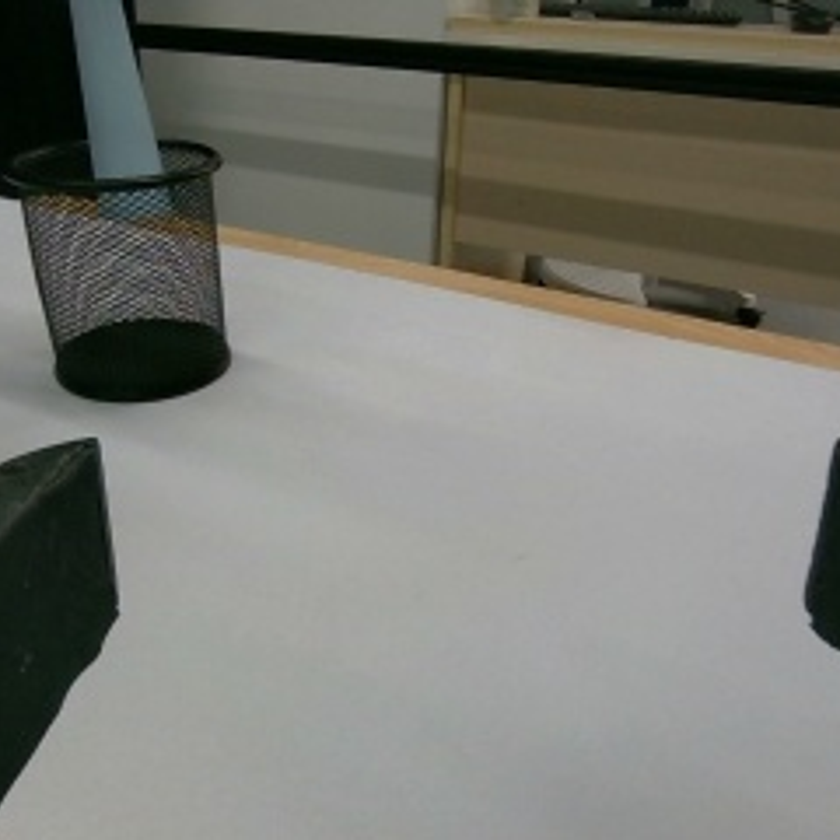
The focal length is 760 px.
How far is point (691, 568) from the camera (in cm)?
25.3
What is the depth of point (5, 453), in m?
0.301
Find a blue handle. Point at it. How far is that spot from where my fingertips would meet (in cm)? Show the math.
Where the fingertips would meet: at (450, 463), depth ~ 11.2 cm
Blue handle: at (110, 89), depth ~ 32.7 cm
Forward = object depth - fingertip depth = 32.7 - 11.2 = 21.5 cm
Right of the fingertips ~ -13.0 cm
Down from the fingertips ~ -14.9 cm
Straight-line distance = sqrt(forward**2 + right**2 + down**2) = sqrt(21.5**2 + (-13.0)**2 + (-14.9)**2) = 29.2 cm
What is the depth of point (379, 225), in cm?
161.8
